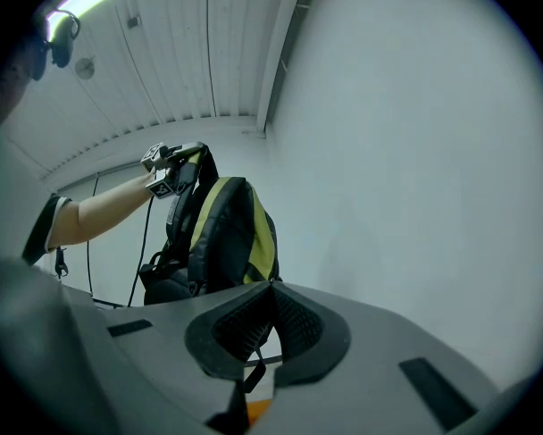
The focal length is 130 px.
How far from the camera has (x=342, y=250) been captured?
52.6cm

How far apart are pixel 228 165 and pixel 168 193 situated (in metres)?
1.11

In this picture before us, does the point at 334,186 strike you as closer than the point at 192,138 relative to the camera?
Yes

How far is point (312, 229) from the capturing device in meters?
0.75

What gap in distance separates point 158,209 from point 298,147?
1523 mm

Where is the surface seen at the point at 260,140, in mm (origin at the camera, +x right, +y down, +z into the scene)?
(-131, -885, 1435)

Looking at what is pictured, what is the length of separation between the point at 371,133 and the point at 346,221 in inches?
13.18

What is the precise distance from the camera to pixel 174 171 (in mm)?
313

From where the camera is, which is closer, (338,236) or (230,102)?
(338,236)

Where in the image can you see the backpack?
(220, 239)

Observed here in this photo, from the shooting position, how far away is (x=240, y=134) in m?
1.40

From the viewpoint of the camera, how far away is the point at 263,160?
139.7 centimetres

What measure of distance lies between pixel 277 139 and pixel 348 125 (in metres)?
0.95

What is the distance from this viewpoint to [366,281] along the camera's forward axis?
39.6 cm

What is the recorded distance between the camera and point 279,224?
1.25m

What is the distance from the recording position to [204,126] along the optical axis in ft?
4.17

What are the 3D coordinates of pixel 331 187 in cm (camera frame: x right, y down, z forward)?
(27.4, -13.9, 57.6)

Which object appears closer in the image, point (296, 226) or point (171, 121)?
point (296, 226)
